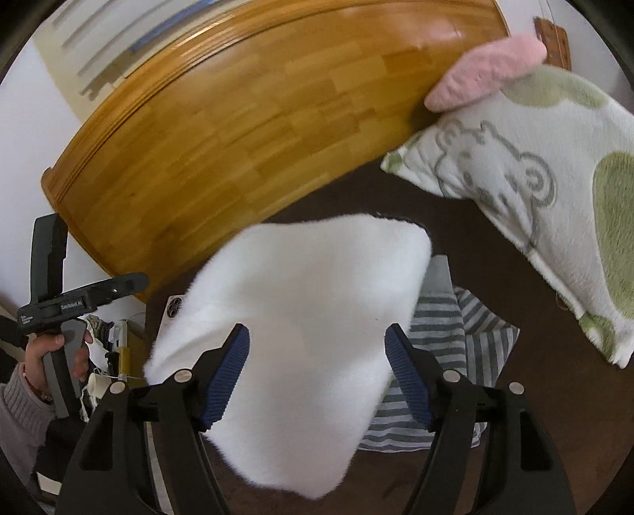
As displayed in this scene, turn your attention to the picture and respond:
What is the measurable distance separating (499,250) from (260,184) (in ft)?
1.62

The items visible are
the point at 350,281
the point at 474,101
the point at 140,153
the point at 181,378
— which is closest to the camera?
the point at 181,378

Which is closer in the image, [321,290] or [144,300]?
[321,290]

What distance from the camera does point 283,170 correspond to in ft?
1.69

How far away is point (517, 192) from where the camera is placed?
0.28m

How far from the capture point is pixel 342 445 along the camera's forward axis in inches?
5.42

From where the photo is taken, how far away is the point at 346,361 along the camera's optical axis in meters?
0.17

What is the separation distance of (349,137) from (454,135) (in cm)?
24.1

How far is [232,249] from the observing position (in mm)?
299

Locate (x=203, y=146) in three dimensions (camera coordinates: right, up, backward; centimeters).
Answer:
(-23.1, 23.6, -42.1)

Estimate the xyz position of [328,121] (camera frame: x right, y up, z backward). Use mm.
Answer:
(28, 312, -473)

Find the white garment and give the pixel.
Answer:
[300,329]

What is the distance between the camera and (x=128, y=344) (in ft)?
2.38

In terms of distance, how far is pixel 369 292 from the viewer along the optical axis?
0.20m

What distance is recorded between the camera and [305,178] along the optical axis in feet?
1.78

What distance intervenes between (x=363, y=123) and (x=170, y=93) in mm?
432

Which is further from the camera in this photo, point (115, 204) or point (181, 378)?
point (115, 204)

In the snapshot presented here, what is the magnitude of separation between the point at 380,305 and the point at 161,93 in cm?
52.5
